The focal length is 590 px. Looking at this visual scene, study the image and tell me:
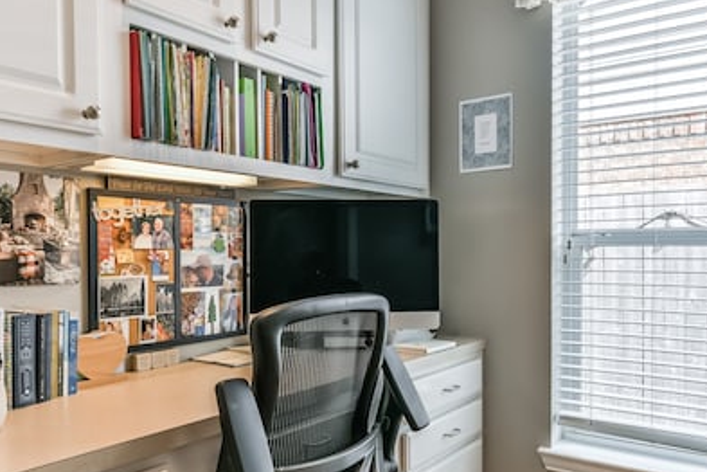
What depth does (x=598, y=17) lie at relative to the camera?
84.3 inches

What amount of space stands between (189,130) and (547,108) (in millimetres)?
1343

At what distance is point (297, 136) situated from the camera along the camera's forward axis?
185 cm

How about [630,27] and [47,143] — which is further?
[630,27]

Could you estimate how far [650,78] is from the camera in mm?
2041

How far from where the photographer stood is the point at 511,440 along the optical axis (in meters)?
2.27

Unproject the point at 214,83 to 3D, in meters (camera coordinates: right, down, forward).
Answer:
(-0.37, -0.40, 1.60)

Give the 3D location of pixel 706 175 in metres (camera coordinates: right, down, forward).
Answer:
(1.15, -0.20, 1.93)

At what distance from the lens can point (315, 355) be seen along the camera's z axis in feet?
4.22

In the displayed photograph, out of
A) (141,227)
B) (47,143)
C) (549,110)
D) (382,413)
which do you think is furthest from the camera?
(549,110)

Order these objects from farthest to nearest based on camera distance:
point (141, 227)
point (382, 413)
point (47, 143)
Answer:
point (141, 227) → point (382, 413) → point (47, 143)

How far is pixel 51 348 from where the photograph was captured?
1490 mm

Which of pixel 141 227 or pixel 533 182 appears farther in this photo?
pixel 533 182

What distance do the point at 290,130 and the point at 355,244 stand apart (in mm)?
508

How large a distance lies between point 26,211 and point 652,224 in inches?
76.1

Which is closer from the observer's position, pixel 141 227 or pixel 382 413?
pixel 382 413

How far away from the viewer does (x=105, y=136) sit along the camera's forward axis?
1.36 metres

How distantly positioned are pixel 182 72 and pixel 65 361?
0.80 meters

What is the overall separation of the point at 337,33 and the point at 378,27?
0.80ft

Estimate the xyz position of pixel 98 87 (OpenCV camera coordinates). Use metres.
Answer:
(-0.57, -0.33, 1.34)

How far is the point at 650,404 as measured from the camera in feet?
6.62

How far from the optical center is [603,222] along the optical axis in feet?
6.95

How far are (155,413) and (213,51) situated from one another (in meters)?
0.94
